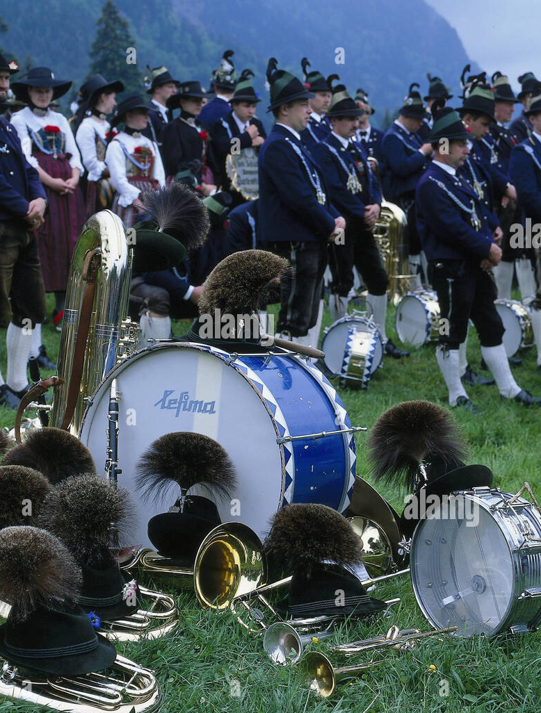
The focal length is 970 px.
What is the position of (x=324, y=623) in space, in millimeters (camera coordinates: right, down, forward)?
(197, 981, 3566)

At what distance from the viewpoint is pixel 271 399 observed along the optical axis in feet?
13.2

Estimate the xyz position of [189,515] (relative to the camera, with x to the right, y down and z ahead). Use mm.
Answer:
(-332, 651, 3967)

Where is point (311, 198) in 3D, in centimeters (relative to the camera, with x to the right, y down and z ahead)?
(33, -127, 780)

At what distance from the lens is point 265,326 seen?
4463 millimetres

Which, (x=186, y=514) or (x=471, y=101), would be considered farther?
(x=471, y=101)

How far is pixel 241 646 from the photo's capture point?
138 inches

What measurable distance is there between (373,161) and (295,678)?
9.08m

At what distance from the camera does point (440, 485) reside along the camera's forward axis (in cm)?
373

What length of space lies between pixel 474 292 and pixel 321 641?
5281mm

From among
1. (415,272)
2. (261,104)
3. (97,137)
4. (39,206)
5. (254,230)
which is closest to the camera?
(39,206)

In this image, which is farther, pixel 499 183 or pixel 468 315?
pixel 499 183

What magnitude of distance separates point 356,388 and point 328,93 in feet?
15.9

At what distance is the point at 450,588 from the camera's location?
372cm

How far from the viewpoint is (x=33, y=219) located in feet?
23.8

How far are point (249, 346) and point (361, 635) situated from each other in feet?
4.43

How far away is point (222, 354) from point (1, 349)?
529 centimetres

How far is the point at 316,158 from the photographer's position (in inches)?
352

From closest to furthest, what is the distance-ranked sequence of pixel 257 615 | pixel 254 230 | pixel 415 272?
pixel 257 615 → pixel 254 230 → pixel 415 272

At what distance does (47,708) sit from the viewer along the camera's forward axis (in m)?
2.89

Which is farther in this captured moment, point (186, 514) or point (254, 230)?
point (254, 230)

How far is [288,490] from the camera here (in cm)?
397

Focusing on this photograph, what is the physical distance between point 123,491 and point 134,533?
48cm
